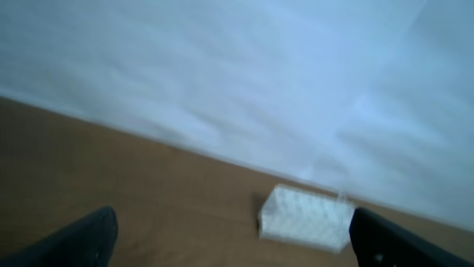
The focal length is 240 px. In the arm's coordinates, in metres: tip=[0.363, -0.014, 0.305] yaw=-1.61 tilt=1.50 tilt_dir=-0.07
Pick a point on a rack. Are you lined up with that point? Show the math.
Rack: at (305, 218)
Going straight down, the gripper lands: below the image
Offset right in the image ≈ 0.209 m
Offset up in the image ≈ 0.248 m
Image right, in the arm's axes = (cos(yaw), sin(yaw)) = (cos(-1.61), sin(-1.61)) = (-0.039, -0.999)
Image up, in the arm's axes = (-sin(yaw), cos(yaw)) = (0.999, -0.039)
Move = offset right × image right + offset up × image up = 0.209 × (-0.039, -0.999) + 0.248 × (0.999, -0.039) = (0.240, -0.218) m
Goal = tip + move = (0.363, -0.014) + (0.240, -0.218) = (0.603, -0.232) m
Distance to move = √(0.240² + (-0.218)²) = 0.324 m
Lined up (within 0.02 m)? 0.324 ≥ 0.02, so no
